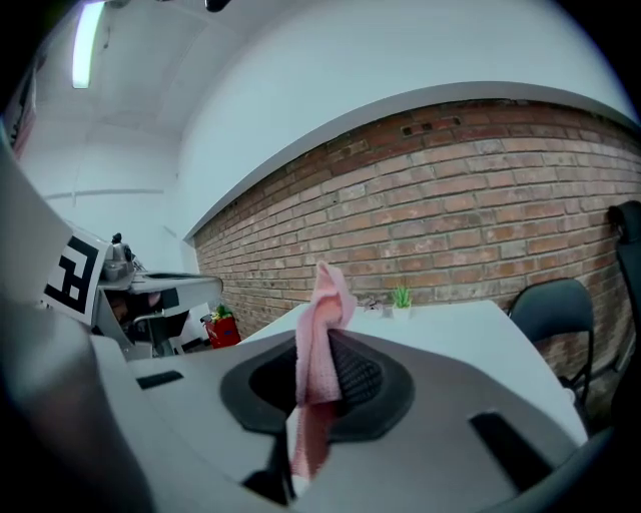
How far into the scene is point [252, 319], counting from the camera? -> The depth is 104.8 centimeters.
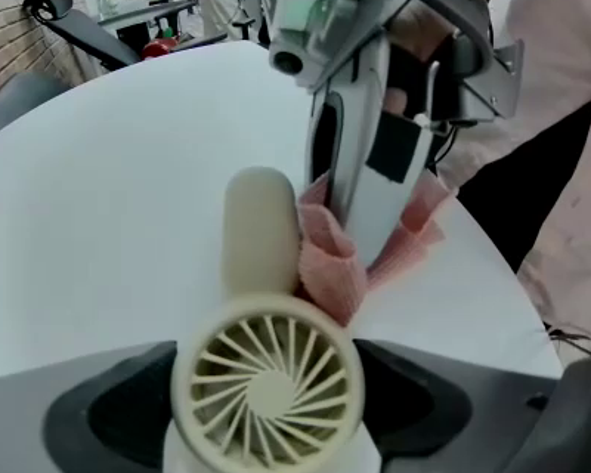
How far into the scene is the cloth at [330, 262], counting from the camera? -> The depth is 8.7 centimeters.
